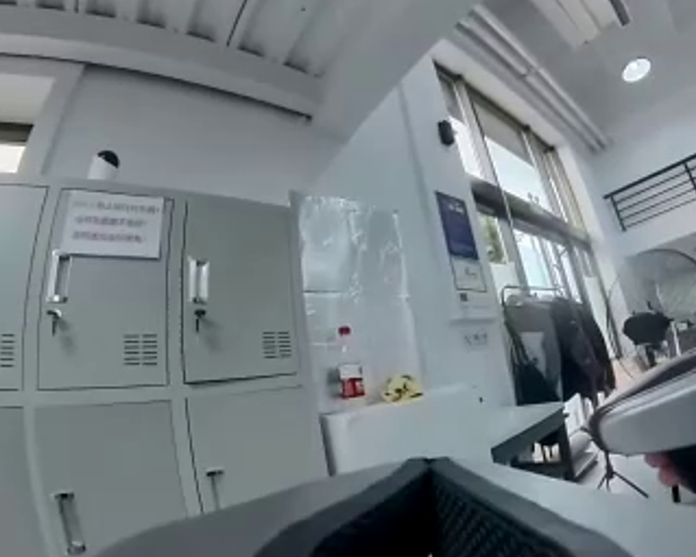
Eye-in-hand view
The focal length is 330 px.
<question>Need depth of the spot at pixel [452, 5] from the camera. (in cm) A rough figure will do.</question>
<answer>110 cm from the camera.</answer>
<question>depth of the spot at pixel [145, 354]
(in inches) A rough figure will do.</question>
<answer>Around 25 in.</answer>
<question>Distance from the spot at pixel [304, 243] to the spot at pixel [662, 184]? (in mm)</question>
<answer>Roughly 6498 mm in a straight line.</answer>
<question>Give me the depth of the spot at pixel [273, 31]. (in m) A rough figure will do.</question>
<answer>The spot at pixel [273, 31] sits about 1.44 m away.</answer>
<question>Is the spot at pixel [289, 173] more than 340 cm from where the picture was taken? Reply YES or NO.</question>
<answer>NO</answer>
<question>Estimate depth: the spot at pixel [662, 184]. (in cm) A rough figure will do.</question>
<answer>Looks like 404 cm.</answer>
